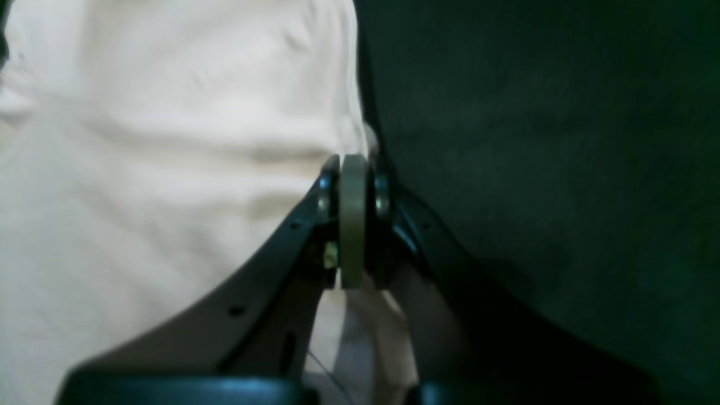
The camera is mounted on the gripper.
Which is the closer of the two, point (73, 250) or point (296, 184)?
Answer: point (296, 184)
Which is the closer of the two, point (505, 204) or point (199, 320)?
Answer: point (199, 320)
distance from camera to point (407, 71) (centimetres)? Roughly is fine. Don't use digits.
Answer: fifteen centimetres
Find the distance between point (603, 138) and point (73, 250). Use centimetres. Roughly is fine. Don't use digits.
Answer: twenty-nine centimetres
